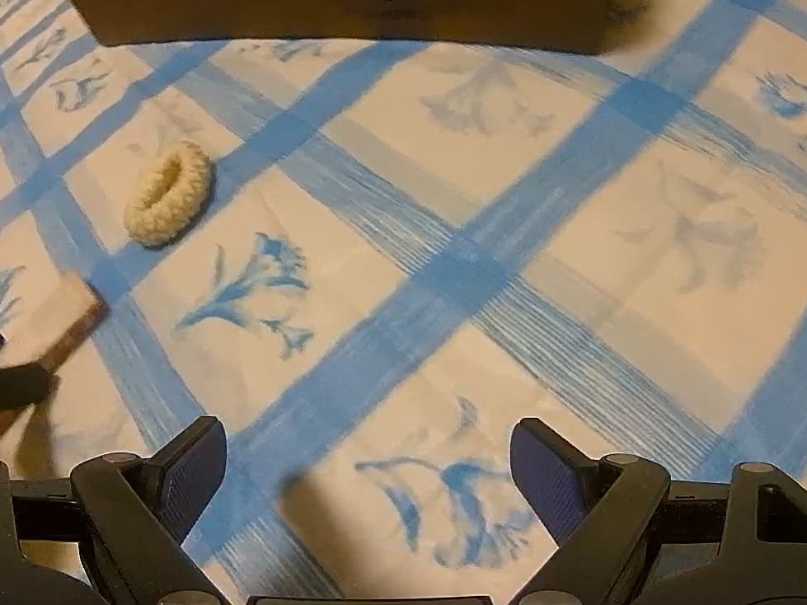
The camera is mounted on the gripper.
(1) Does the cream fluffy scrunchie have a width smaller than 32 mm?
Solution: no
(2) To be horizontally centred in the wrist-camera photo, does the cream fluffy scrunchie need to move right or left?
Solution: right
